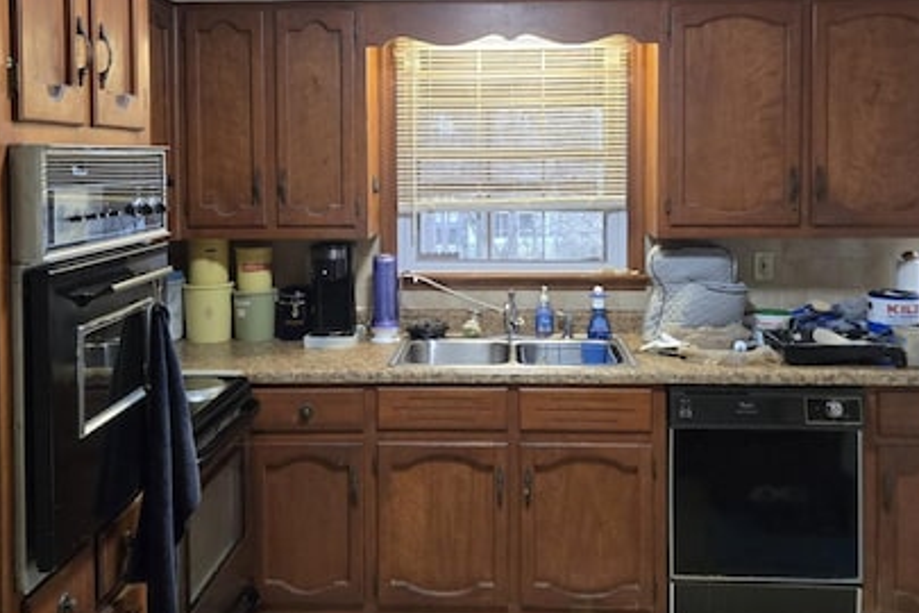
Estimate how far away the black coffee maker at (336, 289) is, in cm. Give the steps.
Edge pixels: (331, 241), (333, 335)
Real size ≈ 35.3 cm
Size in pixels = √((333 − 331)² + (335 − 241)²) = 94 px
Focal length ≈ 950 px
Distance = focal length × real size / size in pixels = 950 × 35.3 / 94 = 356.8 cm
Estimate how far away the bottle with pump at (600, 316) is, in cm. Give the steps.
Edge pixels: (599, 285), (599, 340)
Real size ≈ 21.0 cm
Size in pixels = 340 − 285 = 55 px
Distance = focal length × real size / size in pixels = 950 × 21.0 / 55 = 362.7 cm
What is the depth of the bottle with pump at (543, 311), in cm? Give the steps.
Edge pixels: (545, 285), (543, 337)
Real size ≈ 20.0 cm
Size in pixels = √((545 − 543)² + (337 − 285)²) = 52 px
Distance = focal length × real size / size in pixels = 950 × 20.0 / 52 = 365.4 cm
